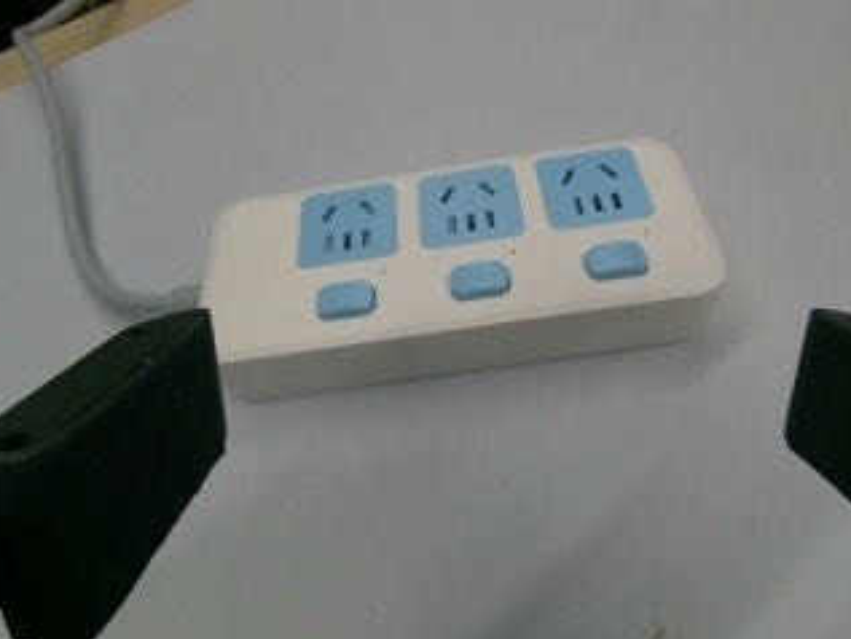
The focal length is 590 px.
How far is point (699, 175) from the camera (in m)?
0.23
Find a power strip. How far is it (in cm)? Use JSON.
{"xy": [530, 259], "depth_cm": 18.4}
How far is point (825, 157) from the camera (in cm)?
23.1
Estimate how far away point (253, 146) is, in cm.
27.7
